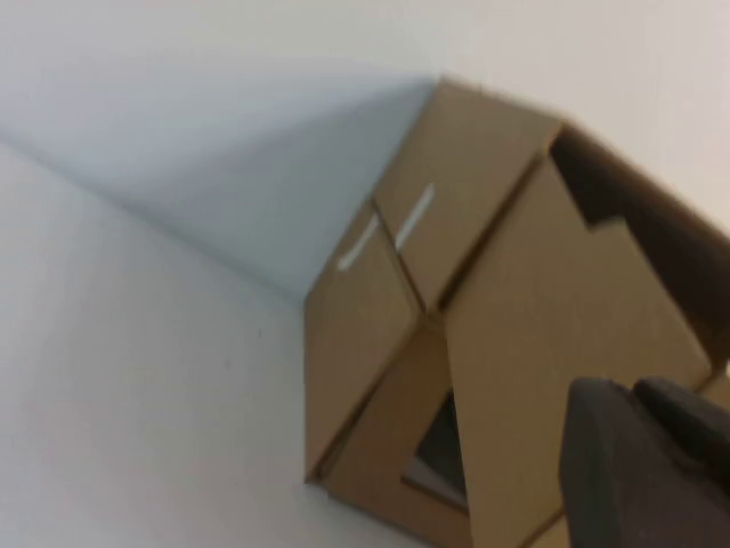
Query: Where in the image do you see a pale wall, and how far from the camera (in cm)? Format: JSON
Result: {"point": [229, 67], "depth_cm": 63}
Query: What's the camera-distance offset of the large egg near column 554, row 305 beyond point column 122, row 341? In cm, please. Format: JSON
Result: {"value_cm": null}
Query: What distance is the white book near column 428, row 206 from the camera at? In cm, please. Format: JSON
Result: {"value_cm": null}
